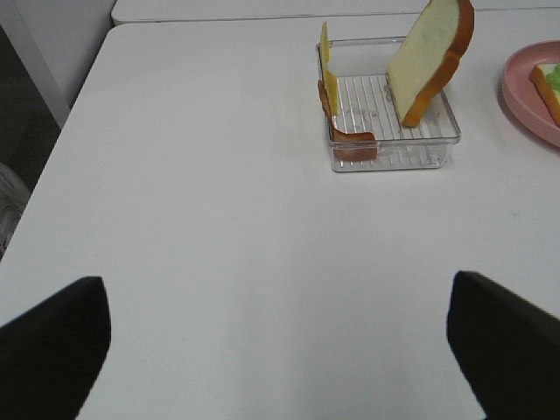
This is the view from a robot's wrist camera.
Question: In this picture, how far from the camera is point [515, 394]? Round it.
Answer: 9 centimetres

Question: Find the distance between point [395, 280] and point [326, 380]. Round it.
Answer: 11 centimetres

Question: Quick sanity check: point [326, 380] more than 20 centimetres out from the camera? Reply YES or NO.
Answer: YES

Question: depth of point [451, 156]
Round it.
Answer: 49 centimetres

